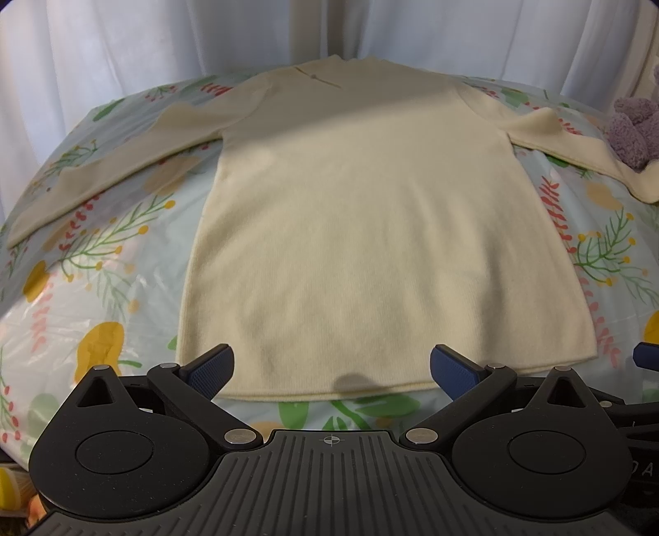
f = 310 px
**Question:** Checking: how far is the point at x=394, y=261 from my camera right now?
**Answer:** I'd estimate 0.253 m.

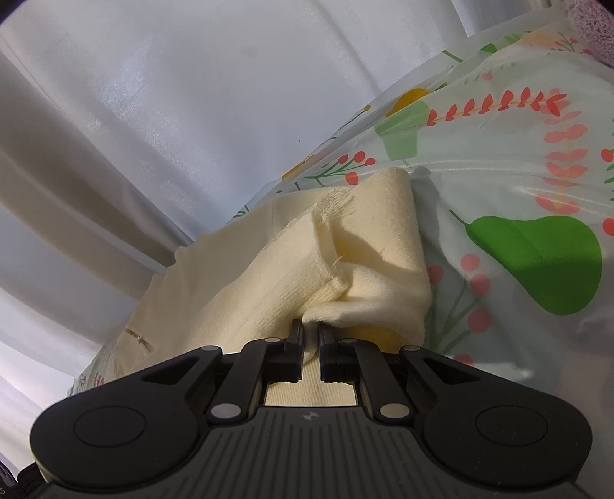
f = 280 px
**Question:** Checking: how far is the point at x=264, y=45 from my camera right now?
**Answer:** I'd estimate 0.257 m.

